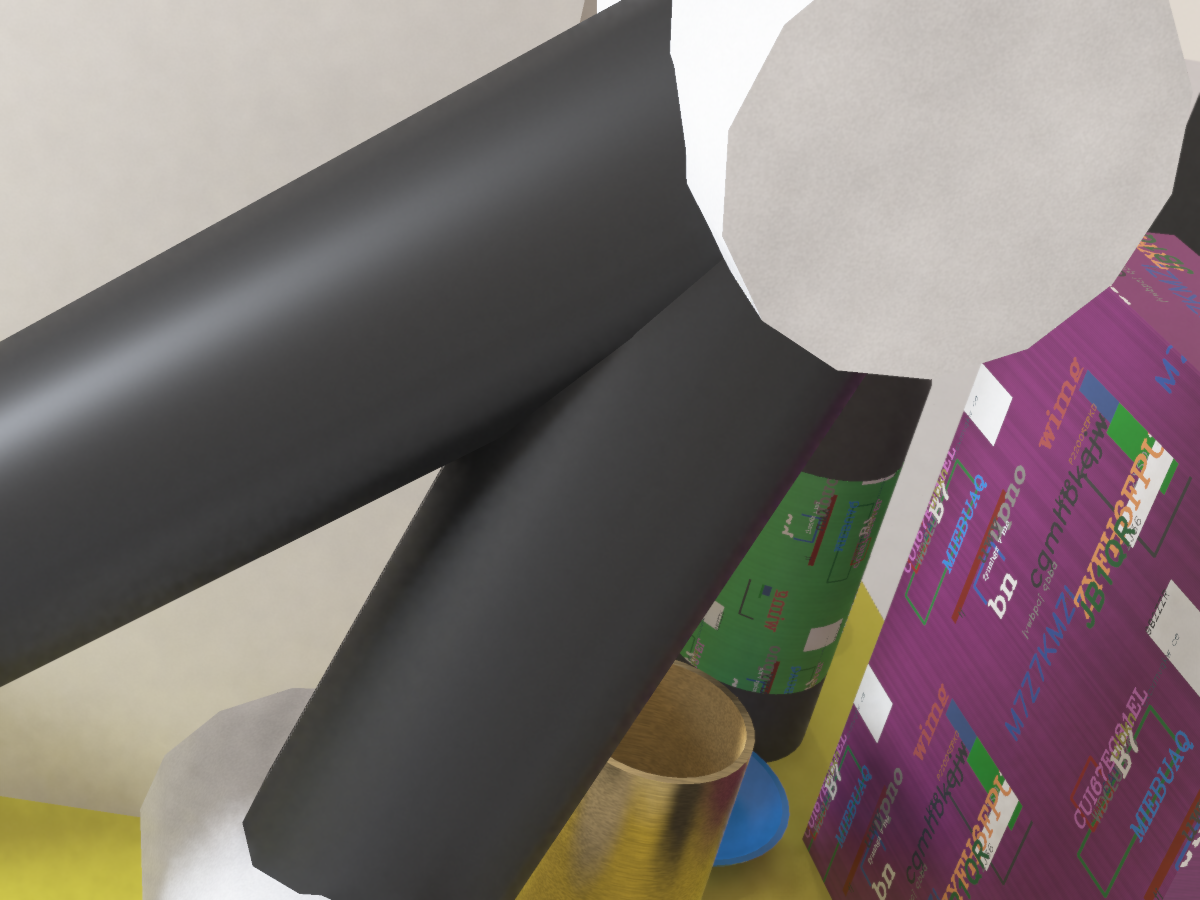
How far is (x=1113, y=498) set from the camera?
555mm

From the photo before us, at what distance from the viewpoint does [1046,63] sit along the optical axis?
1.108 feet

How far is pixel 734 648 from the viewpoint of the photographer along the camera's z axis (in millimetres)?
751

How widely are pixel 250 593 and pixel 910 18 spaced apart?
0.368 meters

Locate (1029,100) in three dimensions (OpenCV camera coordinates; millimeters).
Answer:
(83, -68, 341)

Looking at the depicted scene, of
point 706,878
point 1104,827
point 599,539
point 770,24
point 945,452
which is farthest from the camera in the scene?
point 945,452

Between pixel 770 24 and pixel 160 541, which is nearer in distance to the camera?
pixel 770 24

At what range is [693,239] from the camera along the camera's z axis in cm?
36.6

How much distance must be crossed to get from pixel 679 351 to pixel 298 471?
0.292 ft

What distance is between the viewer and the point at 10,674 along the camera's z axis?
43.0cm

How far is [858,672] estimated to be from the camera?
0.860 meters

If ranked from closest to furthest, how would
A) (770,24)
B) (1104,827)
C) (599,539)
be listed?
(770,24) → (599,539) → (1104,827)

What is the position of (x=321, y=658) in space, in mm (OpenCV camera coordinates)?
(-100, 75, 635)

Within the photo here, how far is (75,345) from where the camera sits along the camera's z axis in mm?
398

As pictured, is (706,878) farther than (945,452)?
No

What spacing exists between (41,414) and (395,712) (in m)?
0.109

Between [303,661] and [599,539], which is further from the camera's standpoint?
[303,661]

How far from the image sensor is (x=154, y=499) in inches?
15.47

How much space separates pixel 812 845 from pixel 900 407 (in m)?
0.188

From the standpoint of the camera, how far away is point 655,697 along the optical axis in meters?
0.652

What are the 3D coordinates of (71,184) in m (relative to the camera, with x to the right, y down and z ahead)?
(-0.162, -0.081, 0.541)

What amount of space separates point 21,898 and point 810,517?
33.1 cm

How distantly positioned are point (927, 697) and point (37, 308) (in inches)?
13.50
